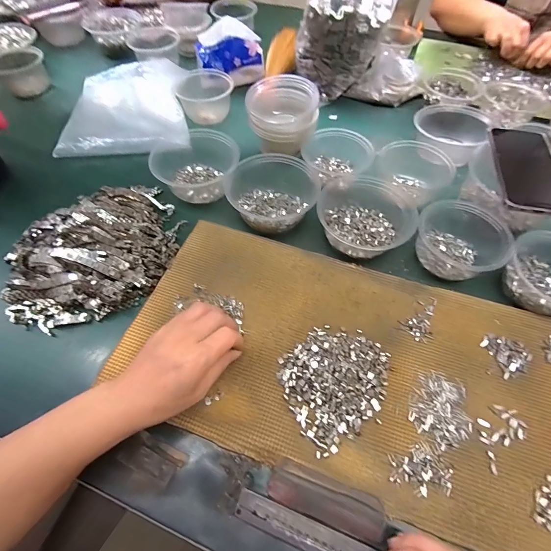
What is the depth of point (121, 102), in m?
0.579
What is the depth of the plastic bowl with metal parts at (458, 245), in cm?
40.8
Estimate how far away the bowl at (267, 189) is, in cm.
44.8
